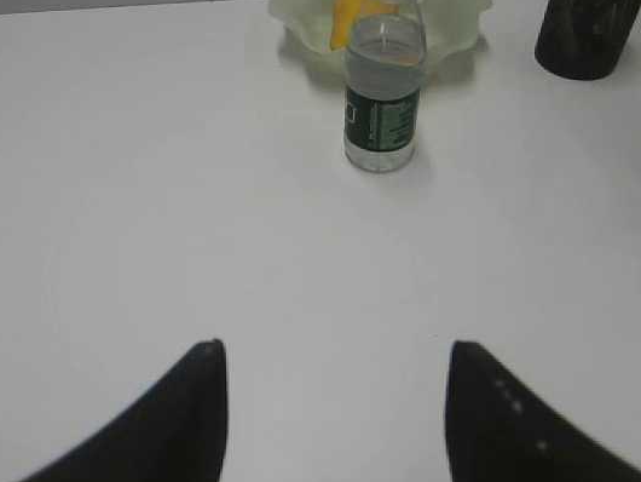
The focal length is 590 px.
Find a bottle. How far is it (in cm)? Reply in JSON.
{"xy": [387, 40], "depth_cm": 41.4}
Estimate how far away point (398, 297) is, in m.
0.412
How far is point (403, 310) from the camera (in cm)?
40.4
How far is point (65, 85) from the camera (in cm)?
57.3
